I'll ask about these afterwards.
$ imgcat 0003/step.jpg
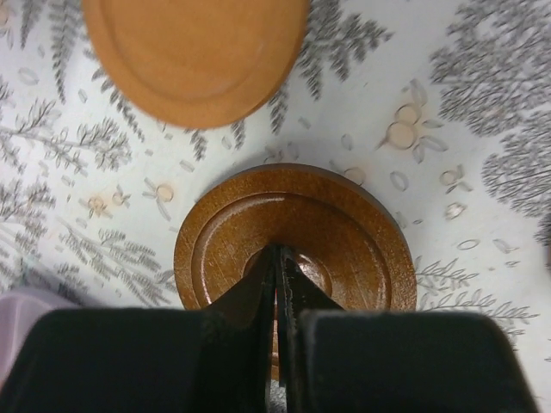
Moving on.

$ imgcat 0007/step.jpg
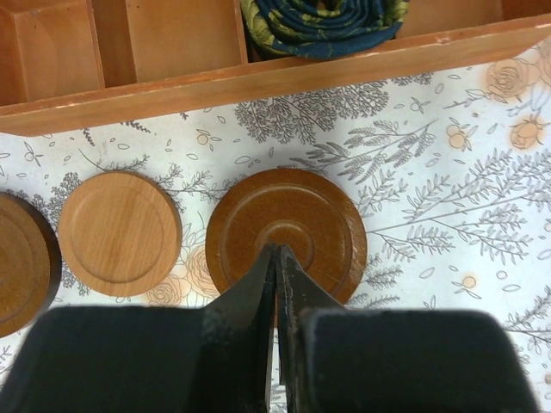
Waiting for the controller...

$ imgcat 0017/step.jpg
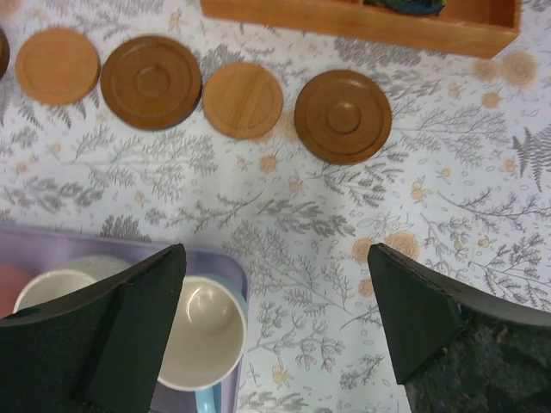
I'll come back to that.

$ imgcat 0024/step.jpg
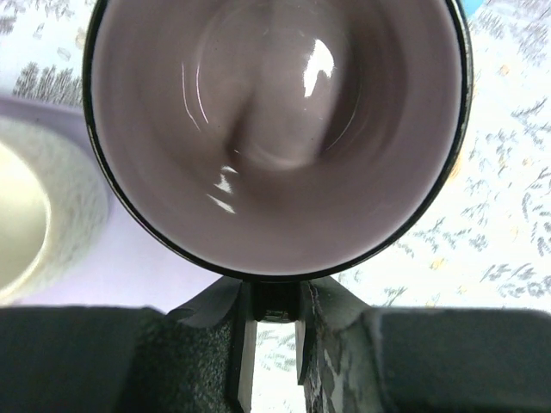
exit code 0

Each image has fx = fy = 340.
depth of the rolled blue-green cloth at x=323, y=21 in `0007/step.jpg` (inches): 7.5
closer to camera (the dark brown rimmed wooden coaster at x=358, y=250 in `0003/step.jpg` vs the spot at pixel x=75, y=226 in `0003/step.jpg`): dark brown rimmed wooden coaster at x=358, y=250 in `0003/step.jpg`
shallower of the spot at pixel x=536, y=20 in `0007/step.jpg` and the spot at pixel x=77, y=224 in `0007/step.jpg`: spot at pixel x=536, y=20 in `0007/step.jpg`
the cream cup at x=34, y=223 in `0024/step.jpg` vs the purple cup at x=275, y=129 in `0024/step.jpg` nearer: purple cup
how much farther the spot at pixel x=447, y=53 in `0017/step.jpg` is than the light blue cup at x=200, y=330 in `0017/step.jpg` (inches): 2.1
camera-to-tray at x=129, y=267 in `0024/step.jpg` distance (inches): 9.4
